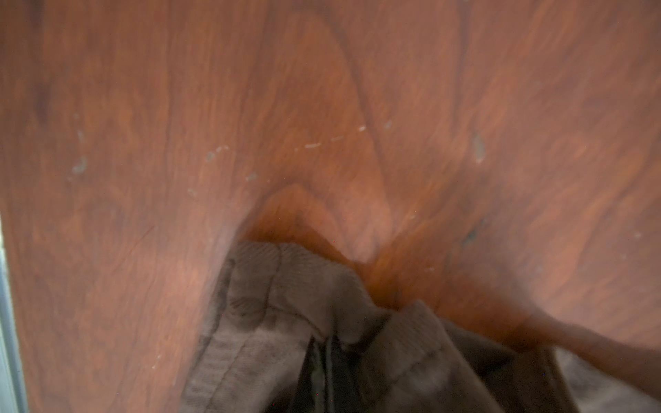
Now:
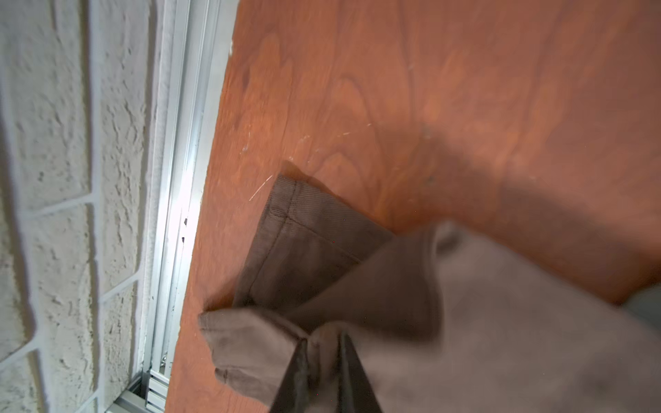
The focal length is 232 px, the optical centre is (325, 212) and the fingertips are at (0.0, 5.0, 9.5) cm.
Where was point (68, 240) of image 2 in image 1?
out of view
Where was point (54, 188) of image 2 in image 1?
out of view
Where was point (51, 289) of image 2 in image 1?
out of view
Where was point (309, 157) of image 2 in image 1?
[232, 190]
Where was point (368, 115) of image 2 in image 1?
[362, 106]
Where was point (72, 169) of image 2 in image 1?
out of view
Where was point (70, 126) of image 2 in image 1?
out of view
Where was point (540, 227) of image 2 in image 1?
[623, 305]
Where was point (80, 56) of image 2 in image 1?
out of view
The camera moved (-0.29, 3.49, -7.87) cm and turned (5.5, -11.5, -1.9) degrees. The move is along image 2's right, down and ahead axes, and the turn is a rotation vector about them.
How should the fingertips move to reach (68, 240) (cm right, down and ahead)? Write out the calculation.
In image 1: out of view, so can't triangulate
Estimated depth ≈ 18.1 cm
Right of the camera ≈ -20.2 cm
Down from the camera ≈ 2.1 cm
From the fingertips = (right, down, depth) − fingertips = (-20.2, 2.1, 18.1) − (0.0, 5.0, 9.5) = (-20.2, -2.9, 8.6) cm
Between the fingers? no
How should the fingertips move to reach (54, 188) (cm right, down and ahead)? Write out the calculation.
In image 1: out of view, so can't triangulate
Estimated depth ≈ 15.9 cm
Right of the camera ≈ -18.7 cm
Down from the camera ≈ -1.5 cm
From the fingertips = (right, down, depth) − fingertips = (-18.7, -1.5, 15.9) − (0.0, 5.0, 9.5) = (-18.7, -6.5, 6.4) cm
Between the fingers? no
